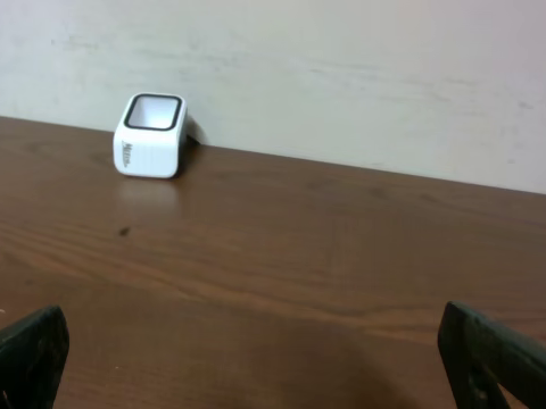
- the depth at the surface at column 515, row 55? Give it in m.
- 0.503 metres
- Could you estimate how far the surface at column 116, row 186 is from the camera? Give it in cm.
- 47.0 centimetres
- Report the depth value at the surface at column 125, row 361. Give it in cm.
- 26.0 centimetres
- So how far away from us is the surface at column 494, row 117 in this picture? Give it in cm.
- 54.3 centimetres
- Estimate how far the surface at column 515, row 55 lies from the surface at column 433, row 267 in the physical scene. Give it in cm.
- 32.1 centimetres
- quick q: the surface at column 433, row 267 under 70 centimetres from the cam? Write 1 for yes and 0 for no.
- 1
